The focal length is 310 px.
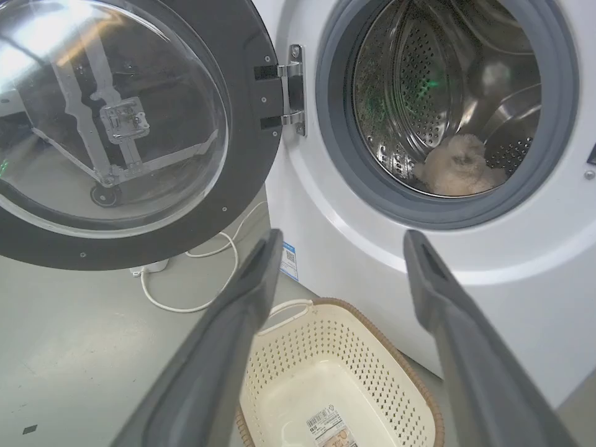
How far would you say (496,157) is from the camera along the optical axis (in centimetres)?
63.0

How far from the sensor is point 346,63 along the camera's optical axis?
0.453 m

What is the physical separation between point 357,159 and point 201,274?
0.565m

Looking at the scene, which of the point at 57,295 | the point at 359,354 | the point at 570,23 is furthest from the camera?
the point at 57,295

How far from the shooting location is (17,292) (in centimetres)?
86.4

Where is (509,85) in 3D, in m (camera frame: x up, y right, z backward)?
(0.288, 0.439, -0.576)

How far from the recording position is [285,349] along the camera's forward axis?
576mm

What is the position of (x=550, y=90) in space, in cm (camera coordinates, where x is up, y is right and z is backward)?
(12.8, 23.9, -25.7)

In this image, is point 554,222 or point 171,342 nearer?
point 554,222

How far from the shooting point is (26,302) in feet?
2.713

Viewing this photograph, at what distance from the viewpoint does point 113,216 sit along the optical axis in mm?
396

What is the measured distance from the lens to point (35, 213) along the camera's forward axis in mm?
363

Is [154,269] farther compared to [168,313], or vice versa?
[154,269]

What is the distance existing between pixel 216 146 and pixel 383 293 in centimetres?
37.4

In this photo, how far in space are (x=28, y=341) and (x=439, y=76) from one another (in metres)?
1.117

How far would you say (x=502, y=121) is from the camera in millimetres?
605

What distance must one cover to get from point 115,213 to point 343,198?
336 mm
